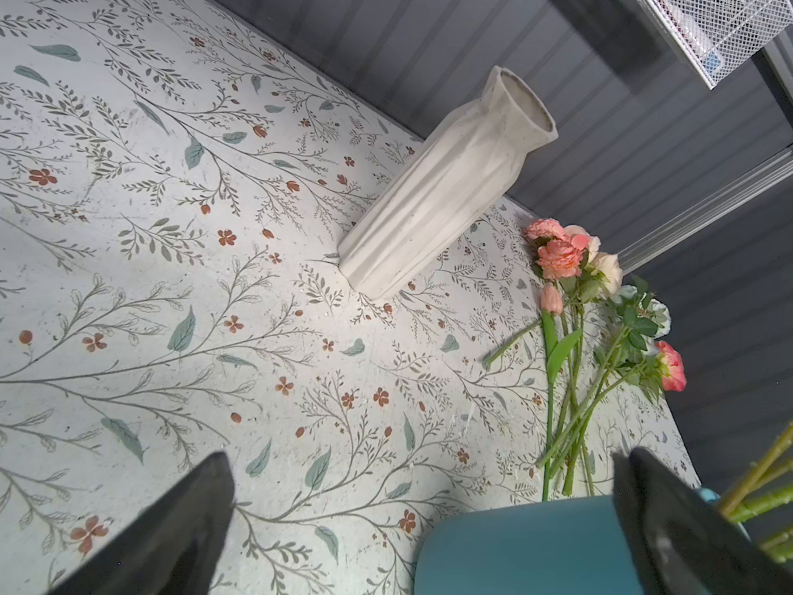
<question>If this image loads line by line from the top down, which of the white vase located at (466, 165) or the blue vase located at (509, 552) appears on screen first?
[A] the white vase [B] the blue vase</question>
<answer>[A]</answer>
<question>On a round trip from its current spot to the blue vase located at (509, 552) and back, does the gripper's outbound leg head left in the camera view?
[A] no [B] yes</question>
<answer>[A]</answer>
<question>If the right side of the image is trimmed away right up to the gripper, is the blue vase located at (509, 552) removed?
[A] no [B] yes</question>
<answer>[B]</answer>
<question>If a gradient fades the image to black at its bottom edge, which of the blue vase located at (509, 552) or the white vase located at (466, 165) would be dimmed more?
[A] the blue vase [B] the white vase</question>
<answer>[A]</answer>
